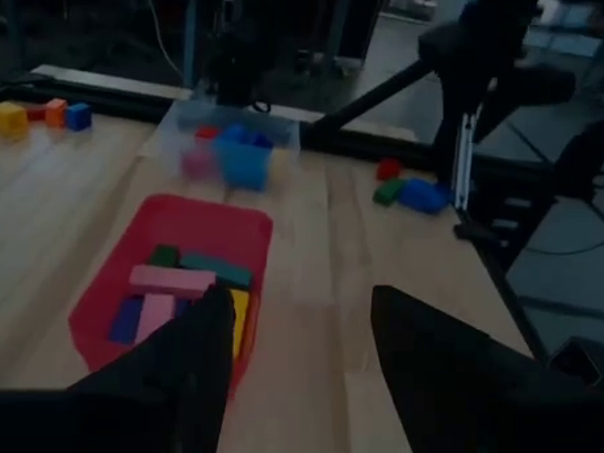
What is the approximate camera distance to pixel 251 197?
0.565m

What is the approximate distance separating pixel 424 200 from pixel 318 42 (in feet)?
9.849

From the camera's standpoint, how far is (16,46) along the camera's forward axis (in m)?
2.898

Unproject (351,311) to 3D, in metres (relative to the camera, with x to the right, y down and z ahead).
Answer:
(0.049, 0.086, 0.430)

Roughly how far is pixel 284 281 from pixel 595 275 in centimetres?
237.4

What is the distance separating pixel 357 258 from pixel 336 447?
0.235m

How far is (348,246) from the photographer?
52.0 cm

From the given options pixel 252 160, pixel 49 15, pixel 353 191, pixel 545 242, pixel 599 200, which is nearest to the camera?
pixel 252 160

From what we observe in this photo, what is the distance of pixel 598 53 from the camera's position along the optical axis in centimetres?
494.6

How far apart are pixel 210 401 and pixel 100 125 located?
673 mm

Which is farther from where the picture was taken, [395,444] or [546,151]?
[546,151]

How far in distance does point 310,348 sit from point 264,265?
9.4cm

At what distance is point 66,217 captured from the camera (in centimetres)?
45.4

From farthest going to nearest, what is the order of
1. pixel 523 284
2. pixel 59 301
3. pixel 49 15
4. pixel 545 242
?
pixel 49 15 > pixel 545 242 > pixel 523 284 > pixel 59 301

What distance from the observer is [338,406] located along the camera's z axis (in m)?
0.340

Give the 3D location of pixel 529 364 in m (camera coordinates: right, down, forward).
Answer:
(0.036, 0.022, 0.069)

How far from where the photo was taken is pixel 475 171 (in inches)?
29.15

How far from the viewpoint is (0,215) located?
43.3 centimetres

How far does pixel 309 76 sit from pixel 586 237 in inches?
90.24

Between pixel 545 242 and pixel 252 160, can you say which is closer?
pixel 252 160

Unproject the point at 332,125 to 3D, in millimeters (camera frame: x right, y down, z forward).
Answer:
(49, -165, 704)

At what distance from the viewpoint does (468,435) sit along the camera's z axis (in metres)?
0.068

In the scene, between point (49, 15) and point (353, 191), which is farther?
point (49, 15)
